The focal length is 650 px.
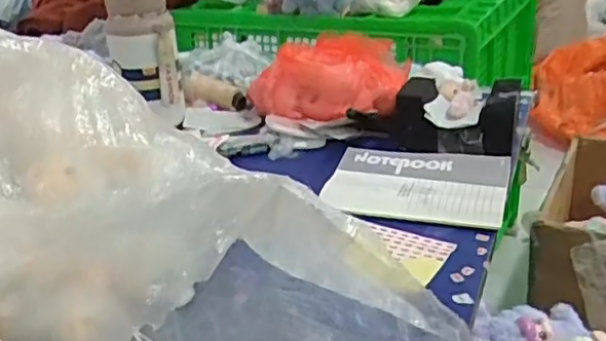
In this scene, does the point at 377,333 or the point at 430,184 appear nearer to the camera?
the point at 377,333

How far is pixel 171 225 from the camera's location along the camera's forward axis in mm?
464

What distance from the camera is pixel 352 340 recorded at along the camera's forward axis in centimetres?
50.3

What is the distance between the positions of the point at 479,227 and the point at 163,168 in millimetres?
347

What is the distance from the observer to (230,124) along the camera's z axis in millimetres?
950

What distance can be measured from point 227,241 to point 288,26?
2.564 feet

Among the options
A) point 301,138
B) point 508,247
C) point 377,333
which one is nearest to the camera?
point 377,333

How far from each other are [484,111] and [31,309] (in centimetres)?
56.4

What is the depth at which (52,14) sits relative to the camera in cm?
126.5

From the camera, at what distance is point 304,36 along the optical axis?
3.852 ft

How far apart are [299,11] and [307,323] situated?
754 mm

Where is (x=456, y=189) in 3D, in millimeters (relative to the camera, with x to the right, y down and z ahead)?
(171, 21, 722)

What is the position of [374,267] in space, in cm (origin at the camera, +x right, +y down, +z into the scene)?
(4.8, 6.6, 44.0)

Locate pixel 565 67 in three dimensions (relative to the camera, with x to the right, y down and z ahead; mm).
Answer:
(1011, -398, 2494)

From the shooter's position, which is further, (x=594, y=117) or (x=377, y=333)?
(x=594, y=117)

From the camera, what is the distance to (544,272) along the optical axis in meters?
1.185

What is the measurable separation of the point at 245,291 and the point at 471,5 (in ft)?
2.824

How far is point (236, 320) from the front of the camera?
0.540 metres

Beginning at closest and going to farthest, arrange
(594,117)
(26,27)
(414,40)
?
(414,40), (26,27), (594,117)

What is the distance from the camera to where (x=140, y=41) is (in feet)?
2.787

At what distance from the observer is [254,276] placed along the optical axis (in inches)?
22.59

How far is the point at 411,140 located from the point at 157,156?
1.355 ft

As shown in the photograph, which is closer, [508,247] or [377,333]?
[377,333]
